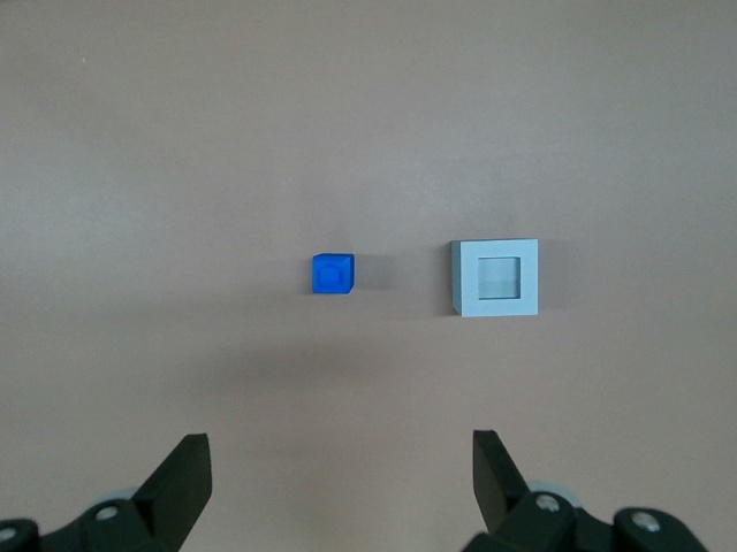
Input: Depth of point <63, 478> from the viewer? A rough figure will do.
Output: 66 centimetres.
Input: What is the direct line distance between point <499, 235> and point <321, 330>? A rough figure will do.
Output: 27 centimetres.
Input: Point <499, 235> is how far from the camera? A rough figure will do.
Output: 60 centimetres.
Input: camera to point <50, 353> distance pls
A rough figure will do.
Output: 64 centimetres.
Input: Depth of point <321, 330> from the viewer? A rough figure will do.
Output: 62 centimetres.
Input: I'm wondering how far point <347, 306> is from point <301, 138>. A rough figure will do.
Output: 24 centimetres.
